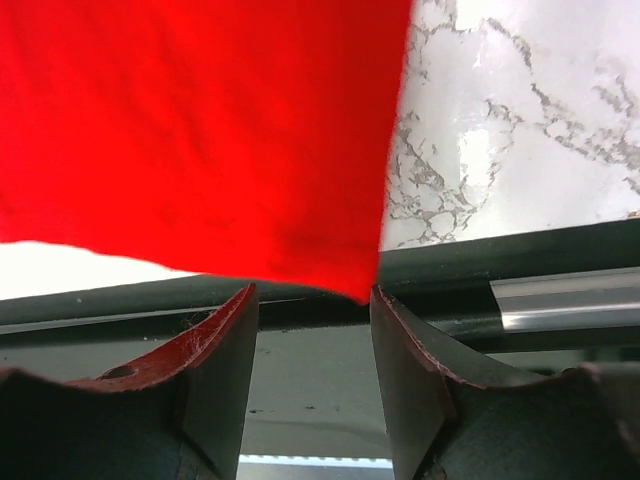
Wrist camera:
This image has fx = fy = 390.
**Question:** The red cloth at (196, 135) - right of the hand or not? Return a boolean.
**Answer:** false

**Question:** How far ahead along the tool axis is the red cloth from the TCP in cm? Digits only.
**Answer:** 3.3

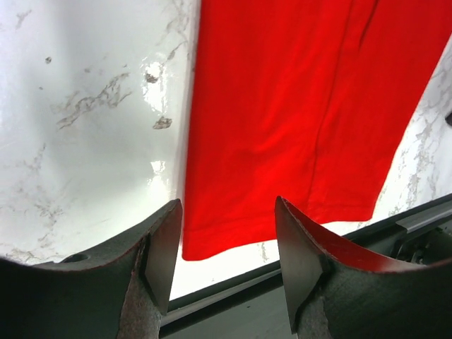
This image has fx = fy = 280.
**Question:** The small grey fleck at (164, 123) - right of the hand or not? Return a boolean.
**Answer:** false

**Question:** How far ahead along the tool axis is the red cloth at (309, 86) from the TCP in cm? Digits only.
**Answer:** 9.2

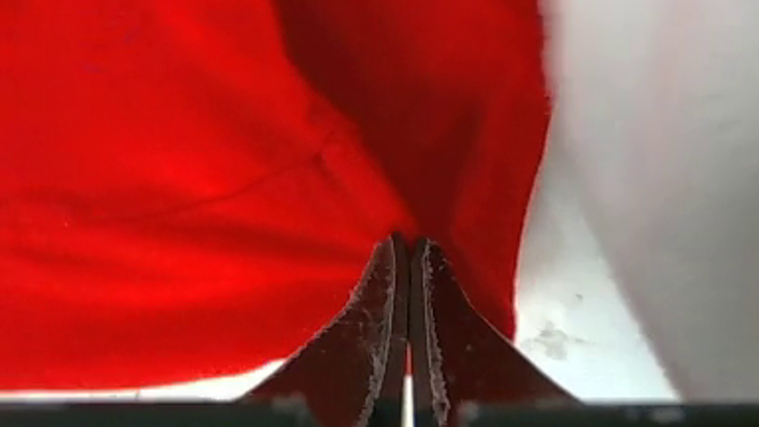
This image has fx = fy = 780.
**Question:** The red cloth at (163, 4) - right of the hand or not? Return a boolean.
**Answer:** false

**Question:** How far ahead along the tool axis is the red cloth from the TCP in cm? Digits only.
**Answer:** 7.1

